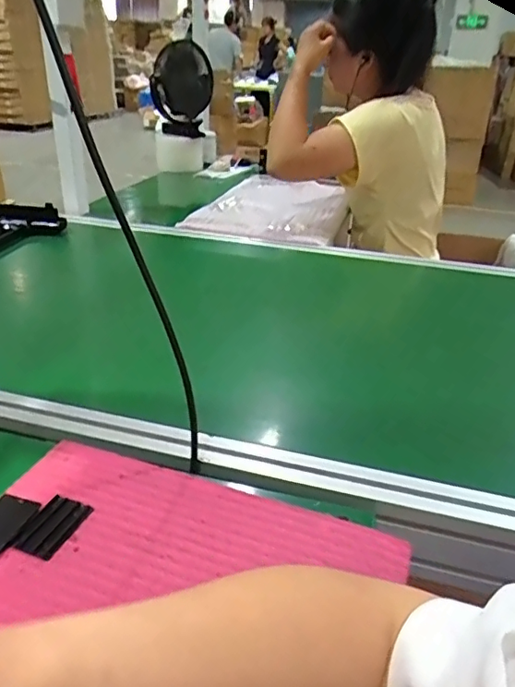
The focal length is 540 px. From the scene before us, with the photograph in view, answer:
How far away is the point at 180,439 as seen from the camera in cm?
52.7

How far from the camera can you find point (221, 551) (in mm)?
406

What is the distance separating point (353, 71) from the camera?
1167 mm

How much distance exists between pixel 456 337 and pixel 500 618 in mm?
990

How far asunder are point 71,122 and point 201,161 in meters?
0.641

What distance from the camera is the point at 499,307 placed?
1.016 meters

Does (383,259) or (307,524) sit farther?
(383,259)

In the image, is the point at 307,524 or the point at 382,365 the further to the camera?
the point at 382,365

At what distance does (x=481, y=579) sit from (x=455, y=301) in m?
0.679

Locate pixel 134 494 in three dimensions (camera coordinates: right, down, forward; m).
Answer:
(-0.103, 0.126, 0.452)

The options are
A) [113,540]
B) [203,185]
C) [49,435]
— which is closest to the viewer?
[113,540]

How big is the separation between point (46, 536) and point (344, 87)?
116.0 cm

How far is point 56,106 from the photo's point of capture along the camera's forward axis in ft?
3.655

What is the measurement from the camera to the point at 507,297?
3.251 ft

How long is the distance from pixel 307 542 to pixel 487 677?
19.7cm

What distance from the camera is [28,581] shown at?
1.239 ft

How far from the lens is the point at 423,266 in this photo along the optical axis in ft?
3.263

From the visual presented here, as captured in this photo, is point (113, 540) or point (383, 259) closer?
point (113, 540)

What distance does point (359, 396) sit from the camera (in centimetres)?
153.6

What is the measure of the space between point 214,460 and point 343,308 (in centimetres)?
80.9

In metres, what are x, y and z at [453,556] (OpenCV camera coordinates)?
(0.169, 0.184, 0.469)

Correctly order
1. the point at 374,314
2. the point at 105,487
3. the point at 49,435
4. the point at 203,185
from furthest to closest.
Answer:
the point at 203,185 → the point at 374,314 → the point at 49,435 → the point at 105,487

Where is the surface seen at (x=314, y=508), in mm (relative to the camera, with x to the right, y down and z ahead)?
(49, 142, 469)
